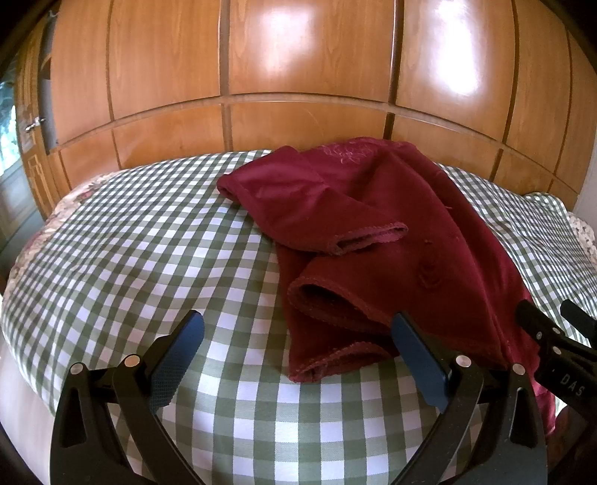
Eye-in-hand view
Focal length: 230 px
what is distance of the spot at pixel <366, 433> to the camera Approx. 106 millimetres.
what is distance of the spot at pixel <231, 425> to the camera Approx. 109 millimetres.
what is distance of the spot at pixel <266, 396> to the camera Approx. 127 millimetres.
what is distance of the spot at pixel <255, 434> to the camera Approx. 106 millimetres.
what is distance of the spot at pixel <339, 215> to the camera Approx. 230 millimetres.
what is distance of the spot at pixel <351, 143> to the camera Approx. 391 millimetres.
